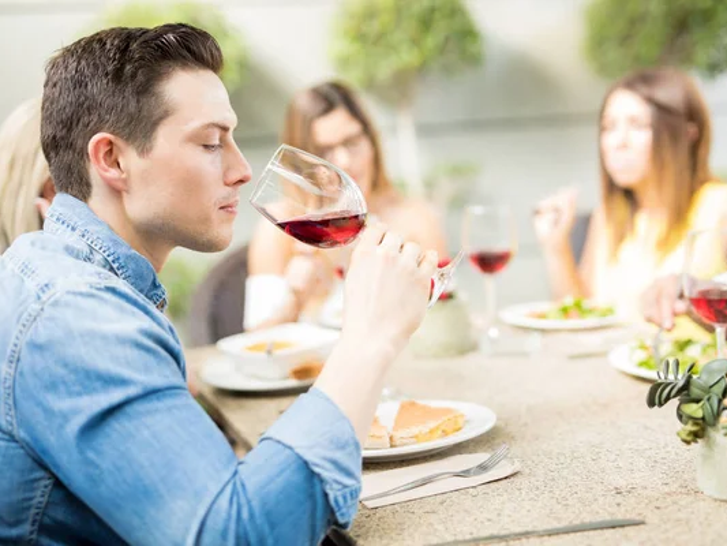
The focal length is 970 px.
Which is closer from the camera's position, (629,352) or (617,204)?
(629,352)

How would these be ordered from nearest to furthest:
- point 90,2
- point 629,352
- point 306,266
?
point 629,352 < point 306,266 < point 90,2

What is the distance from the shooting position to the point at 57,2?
15.5ft

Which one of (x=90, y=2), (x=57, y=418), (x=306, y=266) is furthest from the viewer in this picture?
(x=90, y=2)

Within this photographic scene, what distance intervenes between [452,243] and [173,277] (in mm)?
1534

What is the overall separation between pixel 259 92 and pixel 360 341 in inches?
165

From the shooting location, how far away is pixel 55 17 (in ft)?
15.6

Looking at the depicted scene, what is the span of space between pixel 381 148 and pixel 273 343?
5.02ft

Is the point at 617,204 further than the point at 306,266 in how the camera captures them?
Yes

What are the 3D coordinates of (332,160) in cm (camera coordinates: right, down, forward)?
(-11, -39, 334)

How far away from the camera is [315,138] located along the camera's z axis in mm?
3364

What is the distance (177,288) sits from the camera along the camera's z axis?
4.80 m

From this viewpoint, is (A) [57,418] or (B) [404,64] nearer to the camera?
(A) [57,418]

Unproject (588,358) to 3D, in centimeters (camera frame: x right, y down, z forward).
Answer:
(47, 18, 202)

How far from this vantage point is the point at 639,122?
307cm

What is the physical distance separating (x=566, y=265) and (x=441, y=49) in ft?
7.25

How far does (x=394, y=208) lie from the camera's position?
355 centimetres

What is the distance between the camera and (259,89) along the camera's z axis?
16.9 feet

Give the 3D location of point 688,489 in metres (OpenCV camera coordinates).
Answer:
(0.39, 0.26, 1.16)

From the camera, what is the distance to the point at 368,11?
190 inches

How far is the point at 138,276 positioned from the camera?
4.14 feet

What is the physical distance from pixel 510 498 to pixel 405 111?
4.17 meters

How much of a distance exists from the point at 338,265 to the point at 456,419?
1091 millimetres
